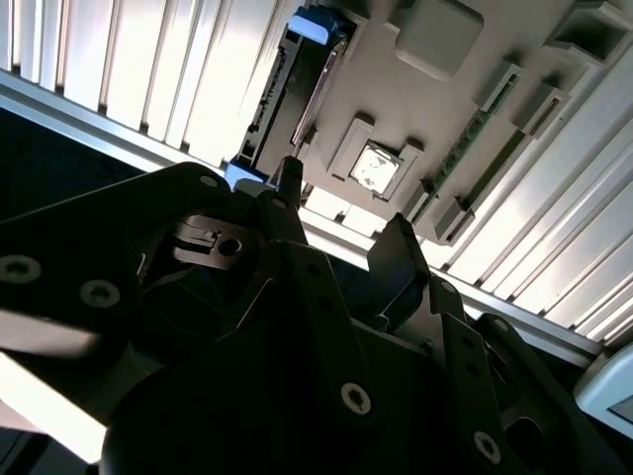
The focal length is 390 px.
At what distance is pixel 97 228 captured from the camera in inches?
2.99

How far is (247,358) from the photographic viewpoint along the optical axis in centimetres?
7.3

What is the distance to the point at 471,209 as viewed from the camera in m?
0.34

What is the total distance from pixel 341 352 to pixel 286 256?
0.03 metres

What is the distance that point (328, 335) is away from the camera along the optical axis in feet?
0.24

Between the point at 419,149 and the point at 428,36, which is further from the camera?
the point at 419,149

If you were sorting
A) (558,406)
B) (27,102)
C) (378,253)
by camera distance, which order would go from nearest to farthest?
(558,406) → (378,253) → (27,102)

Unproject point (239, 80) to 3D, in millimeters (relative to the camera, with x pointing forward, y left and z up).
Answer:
(325, 63, 129)

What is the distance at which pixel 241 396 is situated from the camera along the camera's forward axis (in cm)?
6.6

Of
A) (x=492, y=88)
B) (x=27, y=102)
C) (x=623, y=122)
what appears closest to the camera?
(x=492, y=88)

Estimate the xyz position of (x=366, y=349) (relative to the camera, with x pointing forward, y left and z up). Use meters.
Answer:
(0.085, -0.011, -0.025)

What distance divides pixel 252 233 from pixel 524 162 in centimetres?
30.5

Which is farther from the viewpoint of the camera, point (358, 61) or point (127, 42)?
point (127, 42)

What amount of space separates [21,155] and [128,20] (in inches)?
52.60

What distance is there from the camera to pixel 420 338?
0.10 meters

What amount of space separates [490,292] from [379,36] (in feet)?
0.89

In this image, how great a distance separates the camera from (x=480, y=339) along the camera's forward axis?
9.7cm

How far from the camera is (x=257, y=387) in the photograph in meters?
0.07

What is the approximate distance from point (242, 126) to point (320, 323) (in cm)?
29.9

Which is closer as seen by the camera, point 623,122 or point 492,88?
point 492,88

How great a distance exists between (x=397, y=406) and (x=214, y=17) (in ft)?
1.04

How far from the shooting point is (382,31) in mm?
286

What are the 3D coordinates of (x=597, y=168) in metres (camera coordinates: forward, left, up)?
(0.326, -0.238, 0.056)
